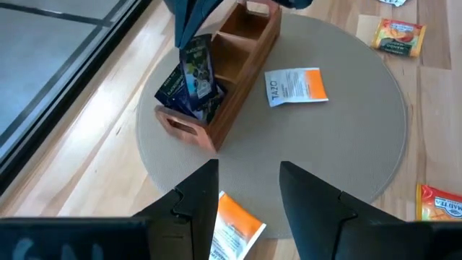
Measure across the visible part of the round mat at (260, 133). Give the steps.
Physical size ≈ 36.2 cm
Edges: (148, 171), (399, 88)
Size in the image = √((399 - 148)² + (171 - 88)²) = 264 px
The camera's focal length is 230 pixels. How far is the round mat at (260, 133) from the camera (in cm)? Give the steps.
Distance = focal length · physical size / size in the image = 230 · 36.2 / 264 = 31.5 cm
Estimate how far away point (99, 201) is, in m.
0.297
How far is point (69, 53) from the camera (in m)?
1.791
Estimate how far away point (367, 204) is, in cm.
6.7
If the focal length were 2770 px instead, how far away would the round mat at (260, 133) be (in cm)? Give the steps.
Distance = focal length · physical size / size in the image = 2770 · 36.2 / 264 = 379.8 cm
